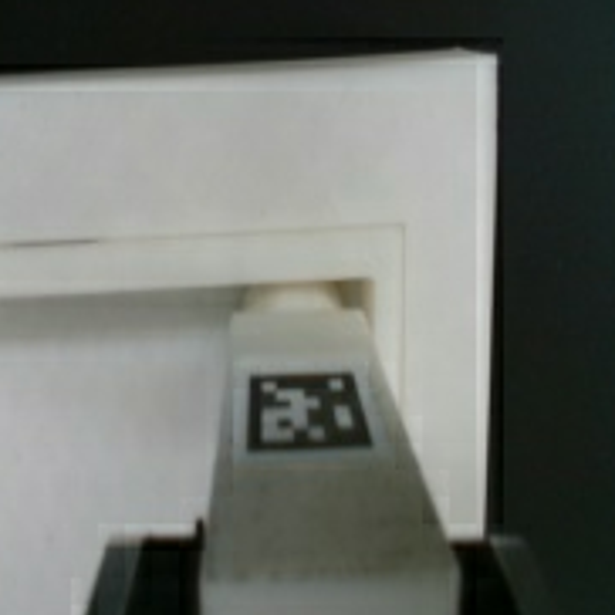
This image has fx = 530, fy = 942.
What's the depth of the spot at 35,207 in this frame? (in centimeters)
11.6

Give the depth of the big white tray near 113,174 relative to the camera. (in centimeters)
11.5

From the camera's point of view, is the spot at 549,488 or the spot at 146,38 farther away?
spot at 549,488

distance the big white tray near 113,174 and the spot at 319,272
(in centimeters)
4.7

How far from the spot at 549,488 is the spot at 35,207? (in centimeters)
14.6

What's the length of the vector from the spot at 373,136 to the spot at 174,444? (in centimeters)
7.8

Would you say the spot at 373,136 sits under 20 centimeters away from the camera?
Yes

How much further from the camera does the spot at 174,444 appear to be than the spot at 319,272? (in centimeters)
3.4

